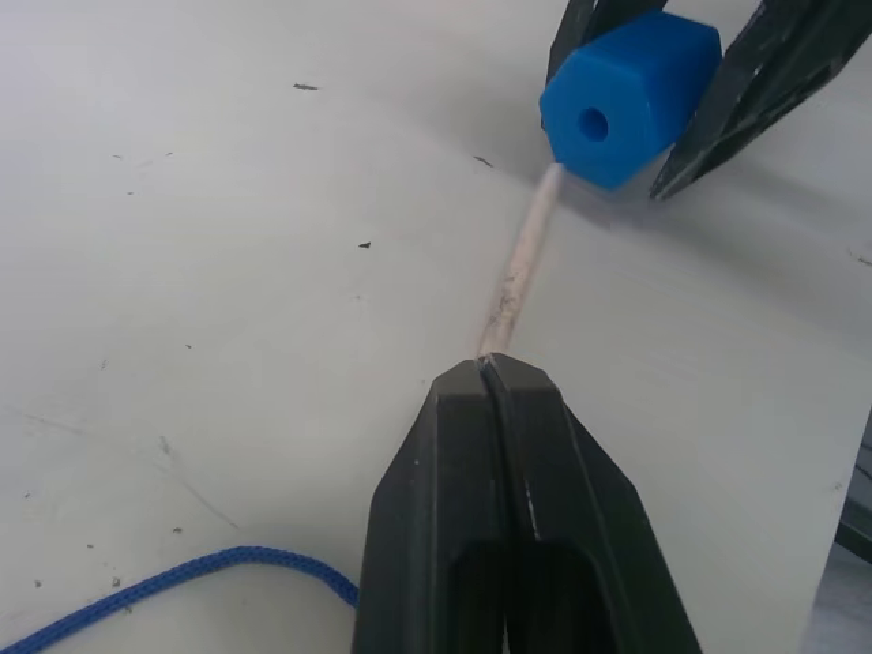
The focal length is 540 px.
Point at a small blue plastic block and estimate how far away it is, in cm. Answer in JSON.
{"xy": [624, 94], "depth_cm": 11.4}
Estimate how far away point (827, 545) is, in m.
0.094
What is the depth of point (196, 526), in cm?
9.3
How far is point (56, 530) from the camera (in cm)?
9.3
